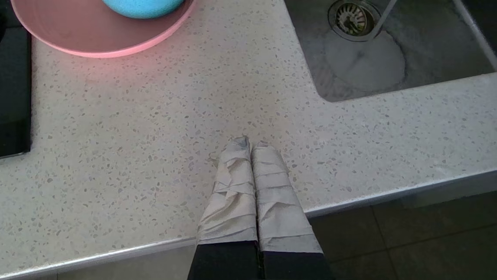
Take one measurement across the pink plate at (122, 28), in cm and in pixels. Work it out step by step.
Physical span ≈ 14.8 cm
Endpoints: (26, 28), (177, 28)
Apparent span = 177 - 26 = 151 px
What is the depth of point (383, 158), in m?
0.27
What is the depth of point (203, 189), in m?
0.26
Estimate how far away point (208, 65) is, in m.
0.30
